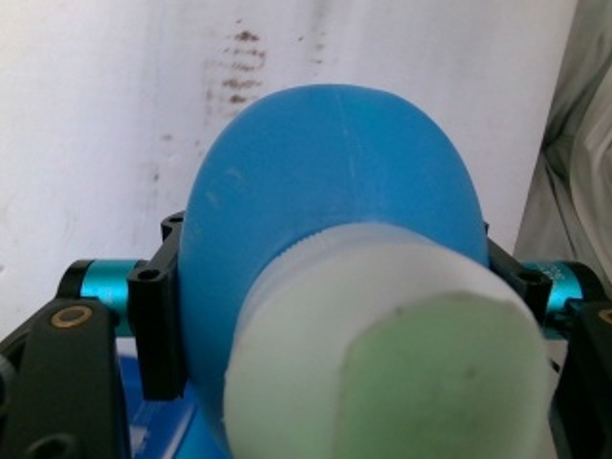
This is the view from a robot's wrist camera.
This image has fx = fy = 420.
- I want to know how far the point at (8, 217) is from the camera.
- approximately 31.1 centimetres
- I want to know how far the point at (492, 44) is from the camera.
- approximately 31.9 centimetres
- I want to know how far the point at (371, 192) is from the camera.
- approximately 7.8 centimetres
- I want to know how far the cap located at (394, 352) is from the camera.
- approximately 5.2 centimetres
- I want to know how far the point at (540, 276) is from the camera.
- approximately 9.0 centimetres
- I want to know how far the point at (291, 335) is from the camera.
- approximately 5.3 centimetres
